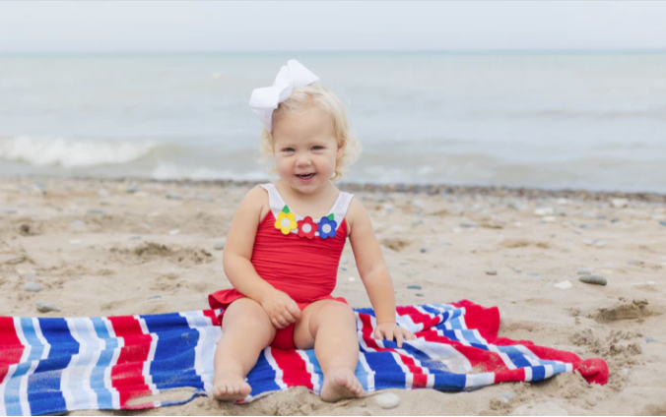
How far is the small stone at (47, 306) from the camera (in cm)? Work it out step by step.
Endpoints: (35, 306), (59, 309)
True size ≈ 14.0 cm
Size in pixels = √((59 - 35)² + (309 - 306)²) = 24 px
Focal length ≈ 610 px
Depth = focal length × true size / size in pixels = 610 × 14.0 / 24 = 355.8 cm
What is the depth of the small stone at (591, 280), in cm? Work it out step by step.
Endpoints: (578, 278), (607, 282)
True size ≈ 18.9 cm
Size in pixels = √((607 - 578)² + (282 - 278)²) = 29 px
Depth = focal length × true size / size in pixels = 610 × 18.9 / 29 = 397.6 cm
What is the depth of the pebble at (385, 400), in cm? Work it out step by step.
Endpoints: (375, 400), (400, 400)
True size ≈ 9.9 cm
Size in pixels = 400 - 375 = 25 px
Depth = focal length × true size / size in pixels = 610 × 9.9 / 25 = 241.6 cm
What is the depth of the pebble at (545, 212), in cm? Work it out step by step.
Endpoints: (533, 212), (553, 210)
True size ≈ 23.6 cm
Size in pixels = √((553 - 533)² + (212 - 210)²) = 20 px
Depth = focal length × true size / size in pixels = 610 × 23.6 / 20 = 719.8 cm
